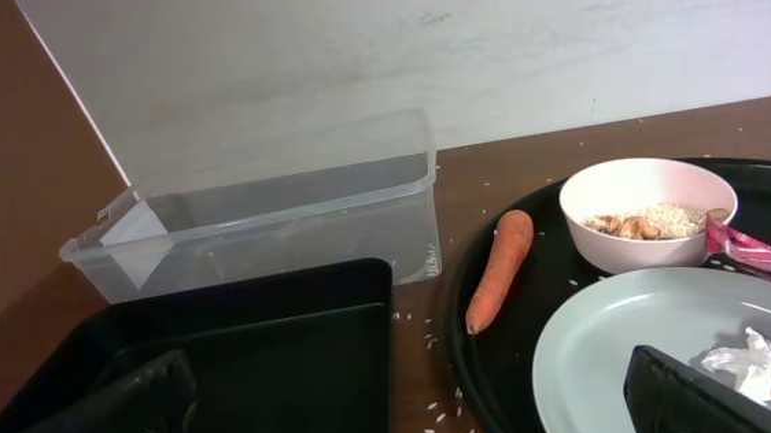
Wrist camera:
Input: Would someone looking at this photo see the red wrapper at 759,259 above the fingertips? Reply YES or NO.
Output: YES
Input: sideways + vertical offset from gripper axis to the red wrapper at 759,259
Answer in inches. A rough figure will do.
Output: 8 inches right, 3 inches down
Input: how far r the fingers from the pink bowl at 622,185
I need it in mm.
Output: 341 millimeters
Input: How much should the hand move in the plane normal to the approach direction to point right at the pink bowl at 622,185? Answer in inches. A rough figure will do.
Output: 7 inches right, 3 inches down
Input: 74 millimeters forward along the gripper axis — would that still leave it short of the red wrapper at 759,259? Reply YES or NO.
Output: YES
